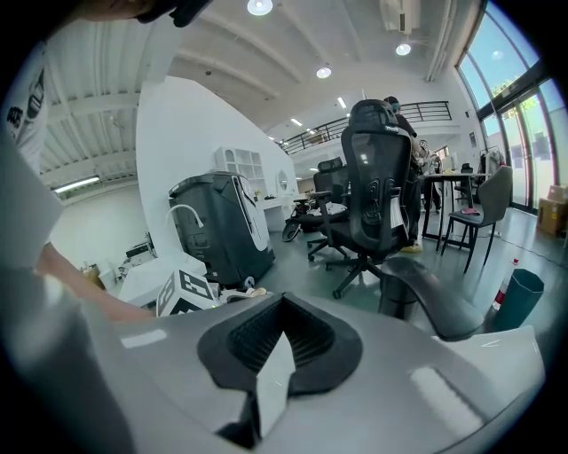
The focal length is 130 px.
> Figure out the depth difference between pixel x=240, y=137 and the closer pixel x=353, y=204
182 centimetres.
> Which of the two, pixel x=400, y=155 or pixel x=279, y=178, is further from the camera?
Pixel x=279, y=178.
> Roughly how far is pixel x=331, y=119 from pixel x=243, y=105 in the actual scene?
383 centimetres.
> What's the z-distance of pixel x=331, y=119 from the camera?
488 centimetres.
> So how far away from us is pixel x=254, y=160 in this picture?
259 centimetres.
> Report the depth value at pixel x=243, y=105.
418 centimetres.
